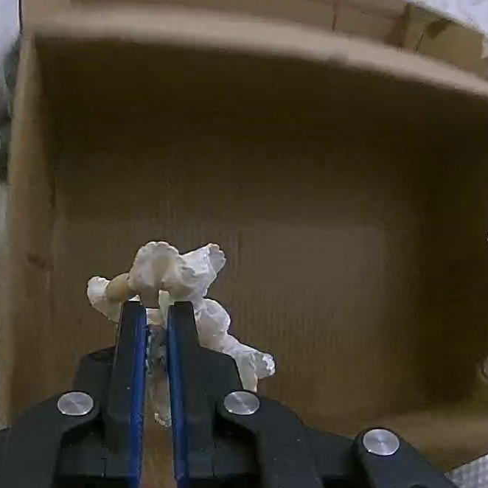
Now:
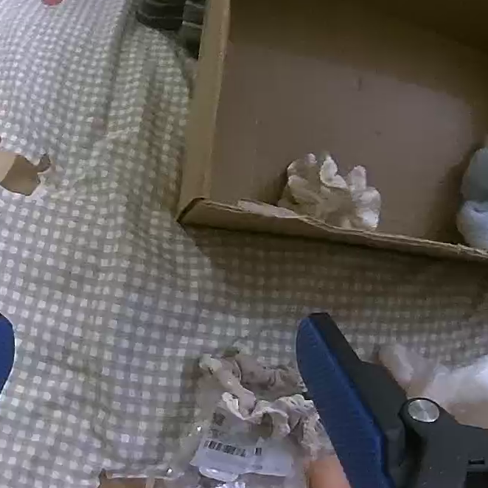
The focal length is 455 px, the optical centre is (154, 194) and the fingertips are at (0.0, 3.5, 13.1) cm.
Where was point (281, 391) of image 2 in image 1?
out of view
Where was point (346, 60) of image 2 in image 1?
[222, 214]
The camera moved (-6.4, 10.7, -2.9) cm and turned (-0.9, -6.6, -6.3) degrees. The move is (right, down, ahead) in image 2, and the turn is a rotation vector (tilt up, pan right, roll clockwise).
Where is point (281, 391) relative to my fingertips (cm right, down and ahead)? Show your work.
Same point in image 1: out of view, so can't triangulate
Depth ≈ 20.4 cm
Right of the camera ≈ 6.3 cm
Down from the camera ≈ 9.7 cm
From the fingertips = (right, down, depth) − fingertips = (6.3, 9.7, 20.4) − (0.0, 3.5, 13.1) = (6.3, 6.2, 7.3) cm
Between the fingers? no
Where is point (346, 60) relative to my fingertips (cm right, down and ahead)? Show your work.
Same point in image 1: (222, 214)
Lens distortion: too large to triangulate
Depth ≈ 28.4 cm
Right of the camera ≈ 13.2 cm
Down from the camera ≈ -9.3 cm
From the fingertips = (right, down, depth) − fingertips = (13.2, -9.3, 28.4) − (0.0, 3.5, 13.1) = (13.2, -12.8, 15.3) cm
Between the fingers? no
